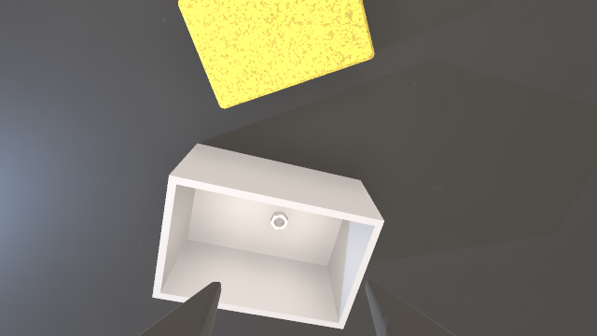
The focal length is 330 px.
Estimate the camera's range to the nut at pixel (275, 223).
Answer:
About 27.7 centimeters
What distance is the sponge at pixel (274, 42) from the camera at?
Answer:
About 20.4 centimeters
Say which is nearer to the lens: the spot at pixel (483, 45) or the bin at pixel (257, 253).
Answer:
The spot at pixel (483, 45)
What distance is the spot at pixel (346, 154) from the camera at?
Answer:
About 26.6 centimeters
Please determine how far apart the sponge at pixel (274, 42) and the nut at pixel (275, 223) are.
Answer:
About 14.3 centimeters
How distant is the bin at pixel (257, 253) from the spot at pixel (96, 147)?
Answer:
About 15.3 centimeters
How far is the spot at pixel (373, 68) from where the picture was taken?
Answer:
About 24.4 centimeters
